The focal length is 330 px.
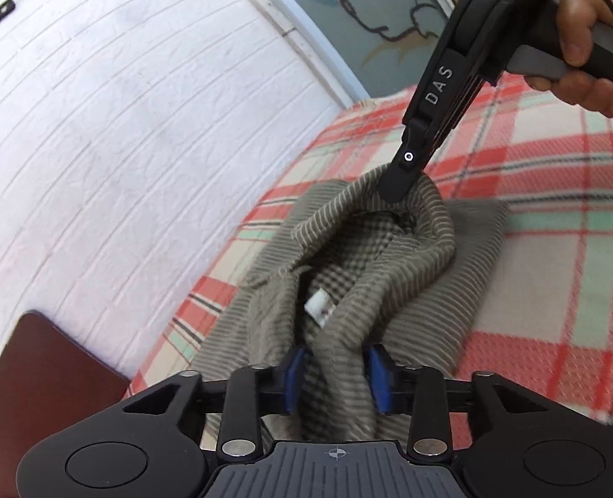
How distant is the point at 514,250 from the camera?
0.606 feet

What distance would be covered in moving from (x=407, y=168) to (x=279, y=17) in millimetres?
733

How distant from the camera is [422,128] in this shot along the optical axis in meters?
0.142

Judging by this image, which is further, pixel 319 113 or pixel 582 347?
pixel 319 113

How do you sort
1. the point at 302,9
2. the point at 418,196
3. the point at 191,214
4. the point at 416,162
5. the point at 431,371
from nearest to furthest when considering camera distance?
the point at 431,371 < the point at 416,162 < the point at 418,196 < the point at 191,214 < the point at 302,9

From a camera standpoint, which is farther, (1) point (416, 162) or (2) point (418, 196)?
(2) point (418, 196)

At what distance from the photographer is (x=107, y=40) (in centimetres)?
46.3

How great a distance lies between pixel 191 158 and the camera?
1.946 feet

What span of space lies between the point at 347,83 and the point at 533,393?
0.845 metres

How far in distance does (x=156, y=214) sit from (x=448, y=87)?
552mm

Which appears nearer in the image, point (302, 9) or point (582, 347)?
point (582, 347)

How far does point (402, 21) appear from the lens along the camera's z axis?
920 mm

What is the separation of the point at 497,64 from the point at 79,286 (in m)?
0.625

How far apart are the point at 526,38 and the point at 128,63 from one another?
2.163ft

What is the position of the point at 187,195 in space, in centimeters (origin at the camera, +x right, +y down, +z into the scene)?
(-22.8, -10.4, 59.3)

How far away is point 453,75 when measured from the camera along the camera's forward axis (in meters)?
0.118

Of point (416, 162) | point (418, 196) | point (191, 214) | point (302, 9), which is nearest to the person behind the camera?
point (416, 162)

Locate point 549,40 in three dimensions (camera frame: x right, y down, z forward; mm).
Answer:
(116, -109, 103)

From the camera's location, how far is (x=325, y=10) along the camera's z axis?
73.3cm

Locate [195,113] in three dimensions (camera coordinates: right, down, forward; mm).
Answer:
(-226, -273, 591)

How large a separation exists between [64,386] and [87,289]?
0.609ft

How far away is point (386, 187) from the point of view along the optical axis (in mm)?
194

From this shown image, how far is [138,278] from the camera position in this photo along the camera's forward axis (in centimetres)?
53.9
